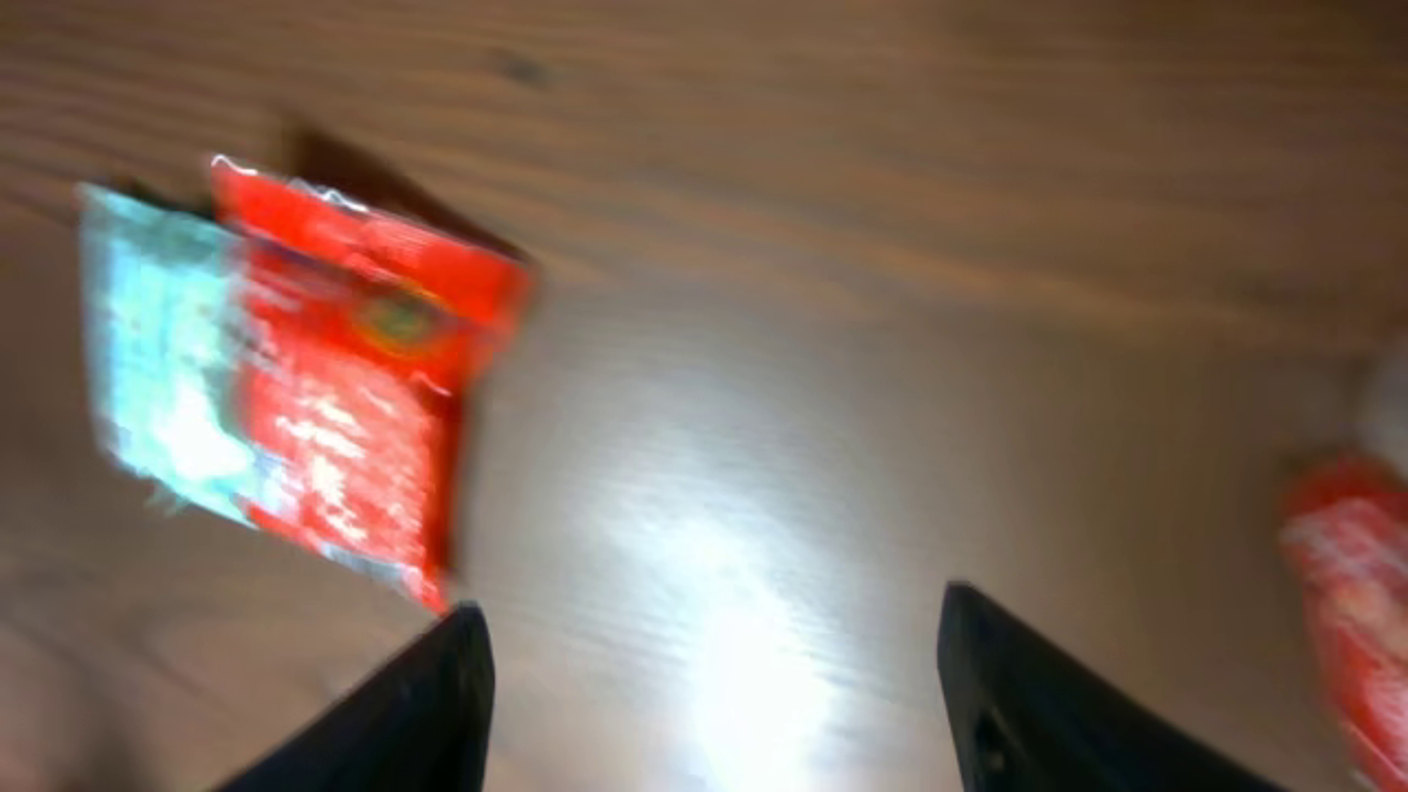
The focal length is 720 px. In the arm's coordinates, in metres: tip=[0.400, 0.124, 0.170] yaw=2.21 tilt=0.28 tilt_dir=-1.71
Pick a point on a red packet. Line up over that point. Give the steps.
Red packet: at (383, 304)
Going straight down, the gripper lands at: (797, 380)
Gap right in the picture ≈ -0.151 m
Gap up in the picture ≈ 0.027 m
Picture right, in the arm's axes = (cos(yaw), sin(yaw)) = (cos(2.21), sin(2.21)) = (-0.597, 0.803)
Picture up, in the arm's axes = (-sin(yaw), cos(yaw)) = (-0.803, -0.597)
Move = gap right × picture right + gap up × picture up = -0.151 × (-0.597, 0.803) + 0.027 × (-0.803, -0.597) = (0.068, -0.137) m
New position = tip + move = (0.400, 0.124) + (0.068, -0.137) = (0.468, -0.013) m
Distance to move = √(0.068² + (-0.137)²) = 0.153 m
Lined up before moving (within 0.02 m)? 0.153 ≥ 0.02, so no
